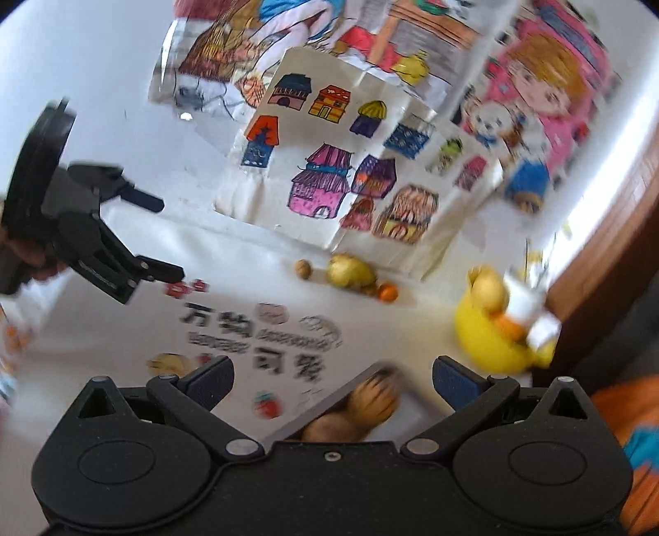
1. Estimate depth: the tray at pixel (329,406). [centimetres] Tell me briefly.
The range from the camera to the tray at pixel (329,406) is 30.2 cm.
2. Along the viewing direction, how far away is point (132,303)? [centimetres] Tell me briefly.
From the lens, point (132,303) is about 29.9 cm away.
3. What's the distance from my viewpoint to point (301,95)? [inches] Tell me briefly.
The distance between the lens and point (301,95) is 12.8 in.
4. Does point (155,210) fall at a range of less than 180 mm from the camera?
No.
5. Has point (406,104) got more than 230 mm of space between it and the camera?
Yes.
